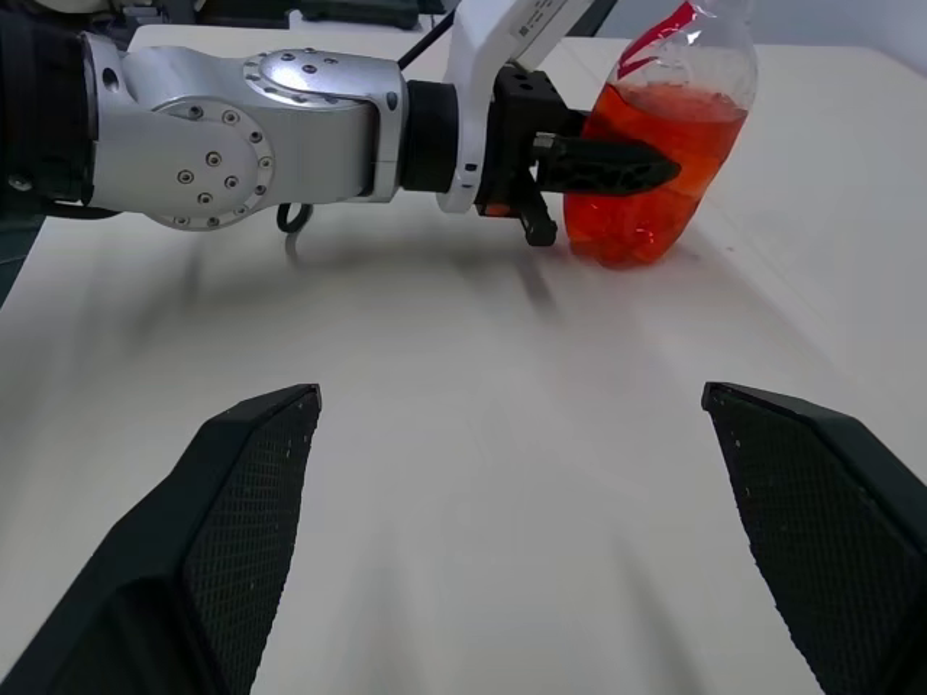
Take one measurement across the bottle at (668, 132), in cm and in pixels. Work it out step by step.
Real span ≈ 7.6 cm
Edges: (596, 98), (726, 160)
Apparent span = sqrt((726 - 596)^2 + (160 - 98)^2) = 144 px
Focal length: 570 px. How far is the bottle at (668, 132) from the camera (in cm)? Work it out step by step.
Depth = focal length * real span / apparent span = 570 * 7.6 / 144 = 30.1 cm
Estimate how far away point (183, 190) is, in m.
0.231
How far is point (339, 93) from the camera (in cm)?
23.9
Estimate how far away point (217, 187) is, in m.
0.236
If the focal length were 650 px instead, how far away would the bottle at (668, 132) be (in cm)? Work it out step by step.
Depth = focal length * real span / apparent span = 650 * 7.6 / 144 = 34.3 cm
